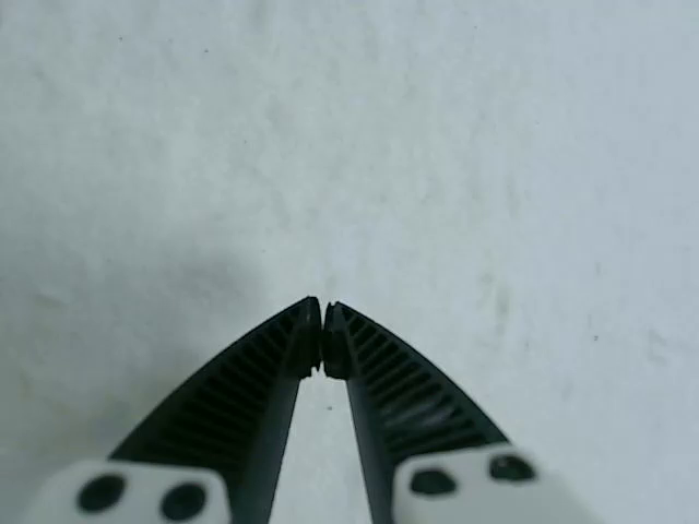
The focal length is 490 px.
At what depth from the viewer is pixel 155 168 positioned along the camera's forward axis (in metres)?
0.151

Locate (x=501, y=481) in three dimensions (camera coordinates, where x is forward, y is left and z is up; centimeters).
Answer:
(7.6, -2.4, -3.5)

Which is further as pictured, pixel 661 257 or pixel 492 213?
pixel 661 257

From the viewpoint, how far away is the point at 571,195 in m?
0.218

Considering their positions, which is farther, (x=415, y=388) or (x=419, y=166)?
(x=419, y=166)

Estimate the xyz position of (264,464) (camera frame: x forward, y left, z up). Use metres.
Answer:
(0.091, 0.014, -0.038)

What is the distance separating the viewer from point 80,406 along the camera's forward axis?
135mm

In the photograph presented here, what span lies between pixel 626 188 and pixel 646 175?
16 millimetres

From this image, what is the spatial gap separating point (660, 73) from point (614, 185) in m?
0.074

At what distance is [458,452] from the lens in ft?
0.271

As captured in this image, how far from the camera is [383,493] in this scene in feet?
0.269

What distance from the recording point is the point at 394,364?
4.18 inches

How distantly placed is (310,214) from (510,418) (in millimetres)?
110

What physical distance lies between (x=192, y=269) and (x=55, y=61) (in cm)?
7.1

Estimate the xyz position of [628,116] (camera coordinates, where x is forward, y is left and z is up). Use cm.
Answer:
(23.8, -13.6, 6.6)

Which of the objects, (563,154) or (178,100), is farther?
(563,154)

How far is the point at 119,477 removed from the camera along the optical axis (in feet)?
0.246

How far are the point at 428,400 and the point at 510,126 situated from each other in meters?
0.150

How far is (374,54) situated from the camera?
0.186 meters

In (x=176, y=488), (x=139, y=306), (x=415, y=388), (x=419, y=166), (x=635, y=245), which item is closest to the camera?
(x=176, y=488)

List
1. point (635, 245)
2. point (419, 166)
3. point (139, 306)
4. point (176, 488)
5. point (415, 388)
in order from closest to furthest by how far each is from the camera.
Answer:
1. point (176, 488)
2. point (415, 388)
3. point (139, 306)
4. point (419, 166)
5. point (635, 245)

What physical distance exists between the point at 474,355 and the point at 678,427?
0.119 meters

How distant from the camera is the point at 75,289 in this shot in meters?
0.138
